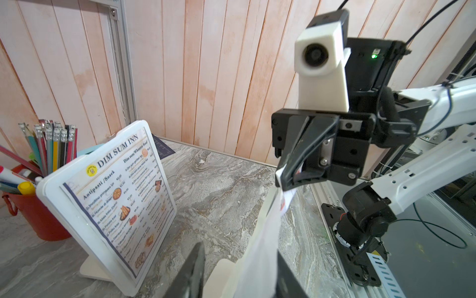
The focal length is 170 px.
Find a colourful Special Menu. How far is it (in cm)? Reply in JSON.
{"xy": [119, 193], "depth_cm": 23.6}
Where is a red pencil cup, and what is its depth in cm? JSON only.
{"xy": [50, 231], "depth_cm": 29.0}
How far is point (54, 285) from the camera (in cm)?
25.7
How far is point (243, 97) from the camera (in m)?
0.609
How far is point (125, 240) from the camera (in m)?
0.244
